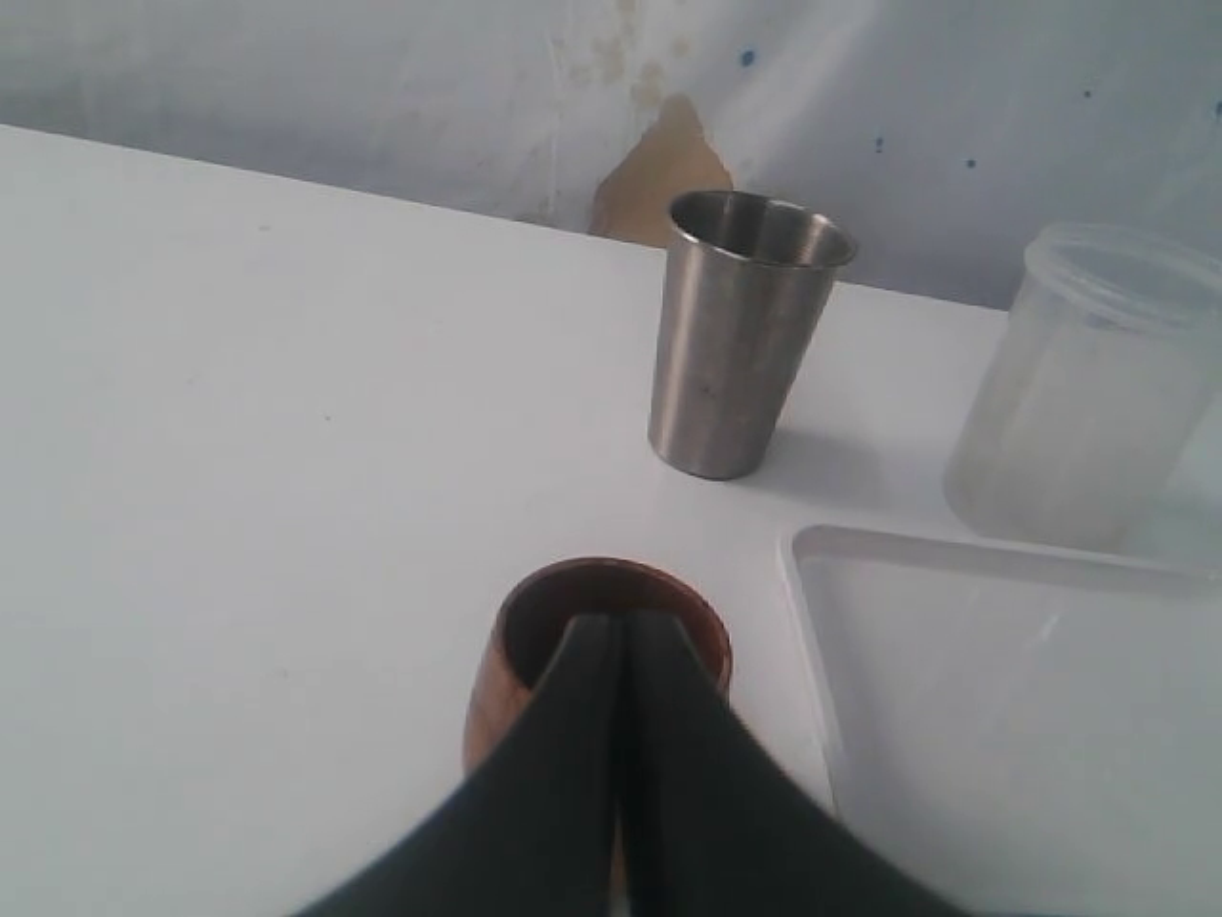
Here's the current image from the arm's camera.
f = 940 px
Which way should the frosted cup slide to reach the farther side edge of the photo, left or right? left
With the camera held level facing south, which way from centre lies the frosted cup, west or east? west
